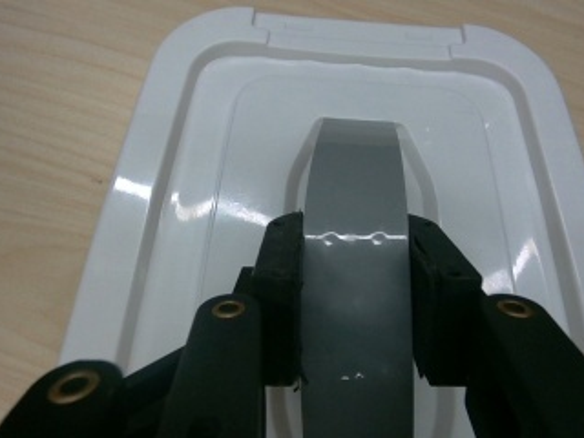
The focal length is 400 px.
Input: I want to know how far point (331, 143) is from the camera. Use meters. Just the number.
Output: 0.130
Input: I want to know how far point (289, 66) is from the camera. Use meters. Just the number.
Output: 0.196
Input: I want to know how far the lid located at (183, 238) is from the camera. Use meters. Just the number.
Output: 0.163
Input: I want to know how far point (95, 223) is from the camera. Use meters. Just the number.
Output: 0.173
Input: I want to know how far point (334, 373) is from the camera. Use meters. Just the number.
Output: 0.084
Input: I want to know how far point (245, 406) is from the camera. Use meters. Just the number.
Output: 0.050
Input: distance from camera to point (39, 192)? Use meters. Just the number.
Output: 0.178
Input: Find the distance between point (468, 50) and the camera. Use meters. Just the number.
Output: 0.192
